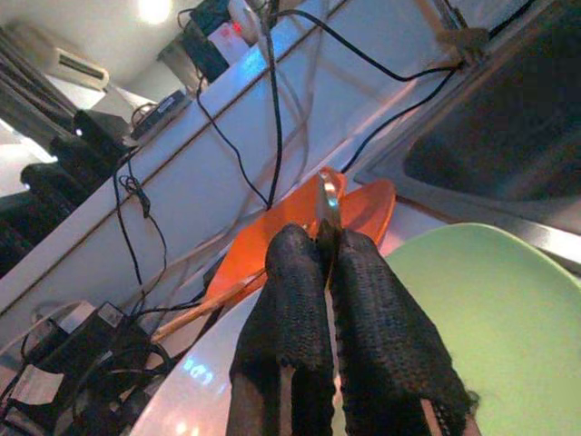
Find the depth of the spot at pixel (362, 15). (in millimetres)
The z-distance from the camera to the spot at pixel (362, 15) is 517 millimetres.

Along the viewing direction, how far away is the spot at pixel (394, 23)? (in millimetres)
Along the camera's viewing axis, the spot at pixel (394, 23) is 529 millimetres out.

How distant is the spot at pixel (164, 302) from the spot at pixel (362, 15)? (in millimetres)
From the spot at pixel (362, 15) to the spot at pixel (164, 302) it is 524 millimetres.

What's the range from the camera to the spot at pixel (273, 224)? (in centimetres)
Relative to the camera, the spot at pixel (273, 224) sits at a depth of 45.3 centimetres.

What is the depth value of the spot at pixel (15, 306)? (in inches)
Relative to the camera, the spot at pixel (15, 306) sits at a depth of 22.6 inches.

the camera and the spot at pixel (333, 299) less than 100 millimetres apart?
yep

